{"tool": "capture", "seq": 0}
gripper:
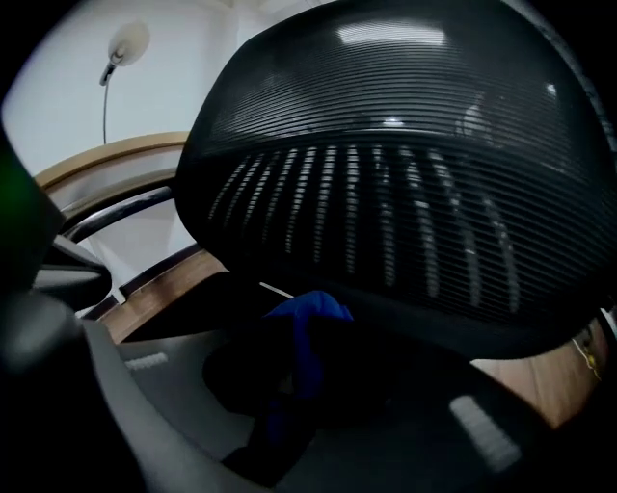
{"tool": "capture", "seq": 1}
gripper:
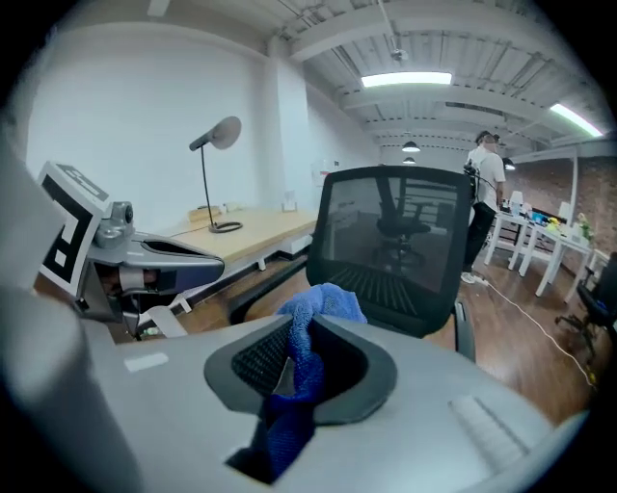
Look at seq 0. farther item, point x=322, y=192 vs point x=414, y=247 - Point x=322, y=192
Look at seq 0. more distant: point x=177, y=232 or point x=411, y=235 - Point x=177, y=232
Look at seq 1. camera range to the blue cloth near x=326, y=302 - 119 mm
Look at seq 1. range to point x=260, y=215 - 909 mm
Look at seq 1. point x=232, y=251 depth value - 405 mm
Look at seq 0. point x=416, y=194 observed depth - 70 mm
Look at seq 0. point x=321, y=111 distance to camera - 89 mm
